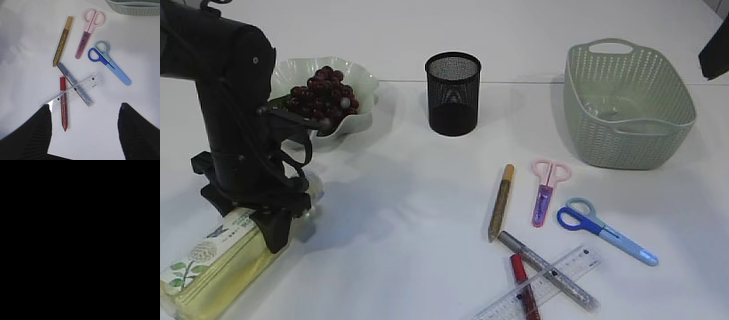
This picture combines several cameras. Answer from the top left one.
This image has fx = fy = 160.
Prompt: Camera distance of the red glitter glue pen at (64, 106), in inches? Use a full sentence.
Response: The red glitter glue pen at (64, 106) has a depth from the camera of 15.9in.

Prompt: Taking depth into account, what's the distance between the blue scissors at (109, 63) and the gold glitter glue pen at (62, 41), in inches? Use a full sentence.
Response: The distance from the blue scissors at (109, 63) to the gold glitter glue pen at (62, 41) is 5.1in.

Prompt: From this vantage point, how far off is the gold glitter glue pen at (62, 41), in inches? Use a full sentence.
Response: The gold glitter glue pen at (62, 41) has a depth from the camera of 15.9in.

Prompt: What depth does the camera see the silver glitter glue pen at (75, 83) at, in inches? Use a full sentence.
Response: The silver glitter glue pen at (75, 83) appears at a camera distance of 15.6in.

